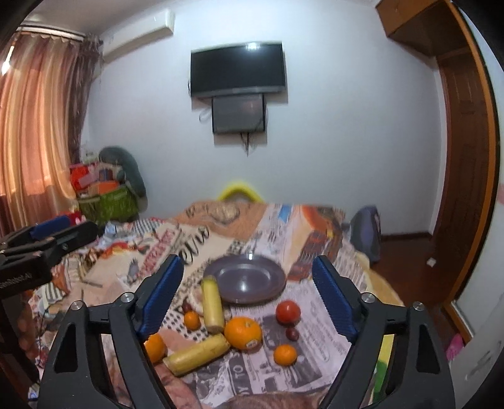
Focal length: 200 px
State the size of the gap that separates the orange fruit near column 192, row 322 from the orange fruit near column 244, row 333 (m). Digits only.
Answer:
0.055
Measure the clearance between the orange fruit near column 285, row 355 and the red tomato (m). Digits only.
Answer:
0.061
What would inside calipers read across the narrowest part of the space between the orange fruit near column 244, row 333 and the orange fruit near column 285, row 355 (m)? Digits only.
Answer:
0.027
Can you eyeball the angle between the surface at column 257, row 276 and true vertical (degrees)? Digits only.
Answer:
87
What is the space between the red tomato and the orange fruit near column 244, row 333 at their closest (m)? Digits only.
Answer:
0.056
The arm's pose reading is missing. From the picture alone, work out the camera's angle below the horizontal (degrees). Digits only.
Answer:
19
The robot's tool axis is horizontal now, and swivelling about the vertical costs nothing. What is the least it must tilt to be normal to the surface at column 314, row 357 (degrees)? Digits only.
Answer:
90
